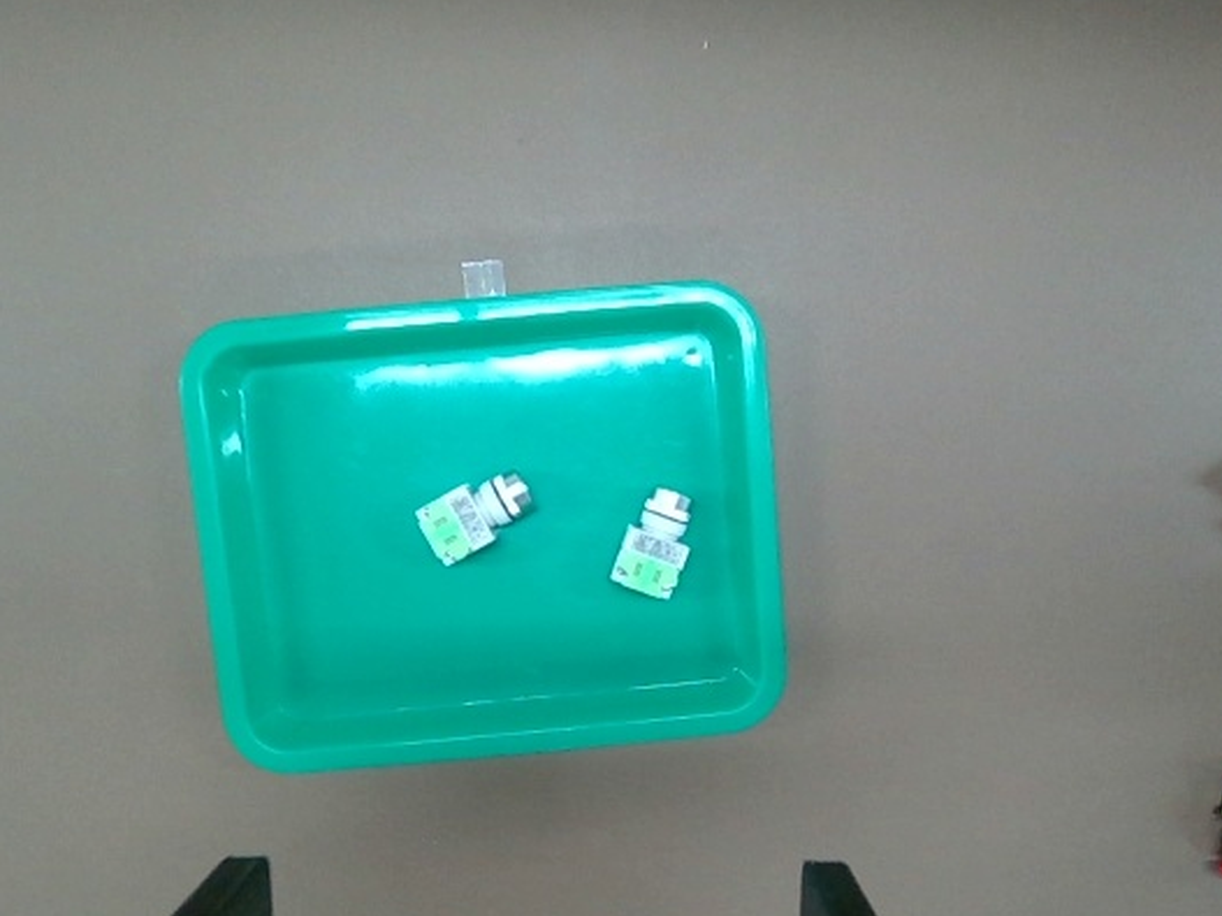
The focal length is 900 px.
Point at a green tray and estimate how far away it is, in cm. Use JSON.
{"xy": [365, 652], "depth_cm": 55.2}
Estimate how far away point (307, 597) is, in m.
0.55
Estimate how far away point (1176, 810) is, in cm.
58.1
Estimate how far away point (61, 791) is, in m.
0.56
